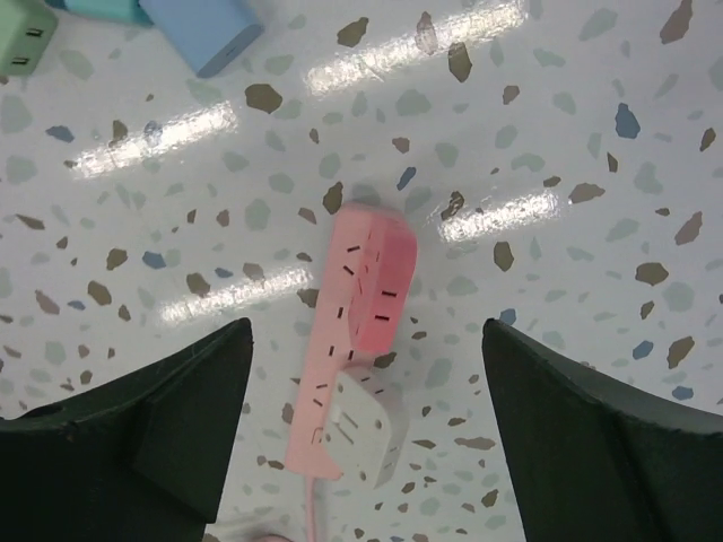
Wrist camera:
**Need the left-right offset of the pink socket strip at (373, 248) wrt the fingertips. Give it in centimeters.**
Around 0.3 cm right.

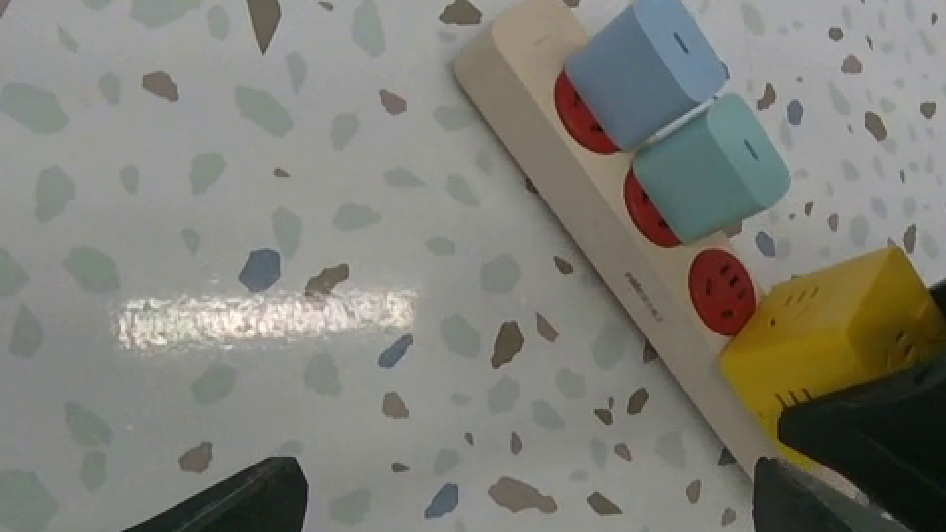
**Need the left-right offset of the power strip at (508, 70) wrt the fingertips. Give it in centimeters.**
Around 1.2 cm left.

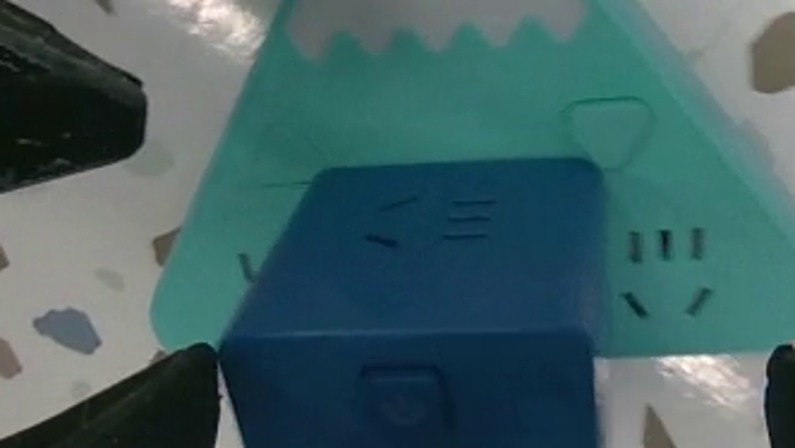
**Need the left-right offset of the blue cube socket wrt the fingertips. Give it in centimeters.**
Around 1.1 cm left.

